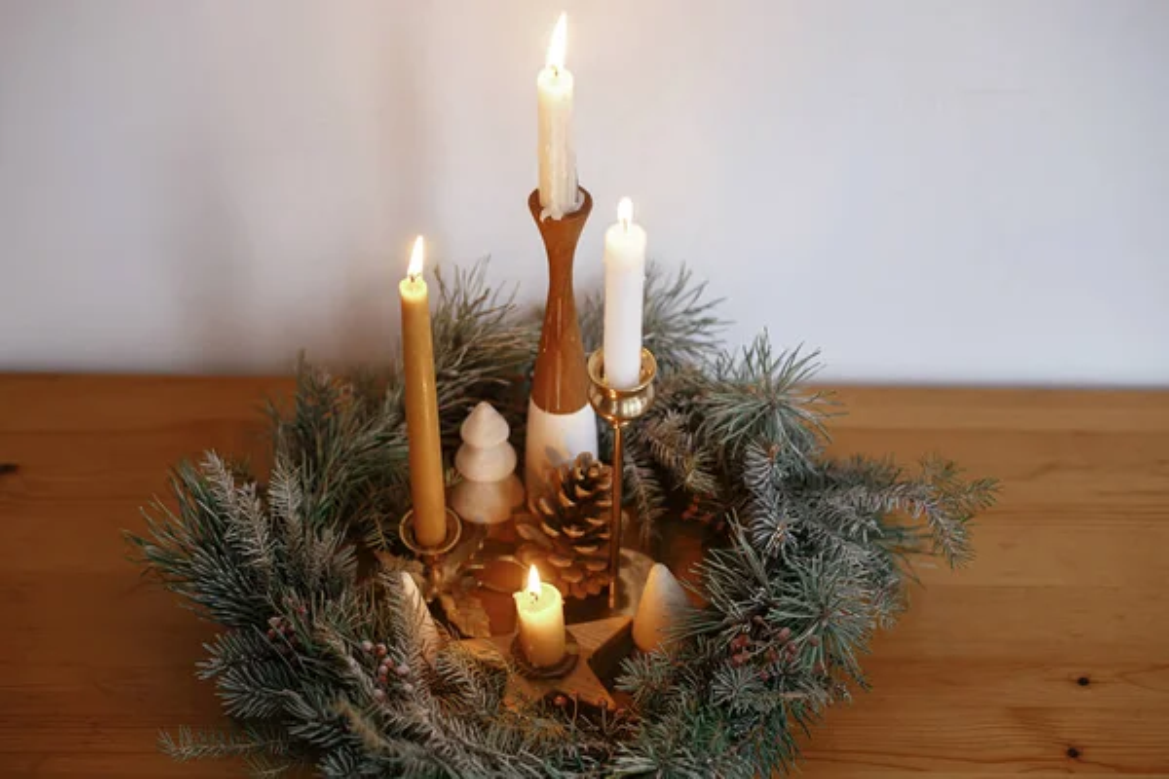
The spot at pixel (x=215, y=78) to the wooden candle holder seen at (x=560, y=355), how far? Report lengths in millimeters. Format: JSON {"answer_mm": 310}
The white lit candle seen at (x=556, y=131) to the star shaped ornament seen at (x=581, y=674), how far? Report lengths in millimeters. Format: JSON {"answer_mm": 335}
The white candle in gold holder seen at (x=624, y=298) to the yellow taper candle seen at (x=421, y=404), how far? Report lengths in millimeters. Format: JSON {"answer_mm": 150}
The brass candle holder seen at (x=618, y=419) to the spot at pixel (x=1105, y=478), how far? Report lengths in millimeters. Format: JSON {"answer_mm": 403}
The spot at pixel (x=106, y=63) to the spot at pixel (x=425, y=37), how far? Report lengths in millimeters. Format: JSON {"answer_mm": 221}
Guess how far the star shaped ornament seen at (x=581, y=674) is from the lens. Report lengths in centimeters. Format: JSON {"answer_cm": 114.4}
